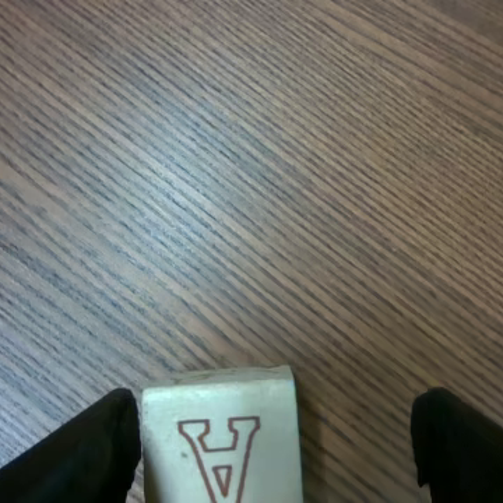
State whether the white cube appears left or right of the gripper.
Left
The white cube — depth? Round it.
9 cm
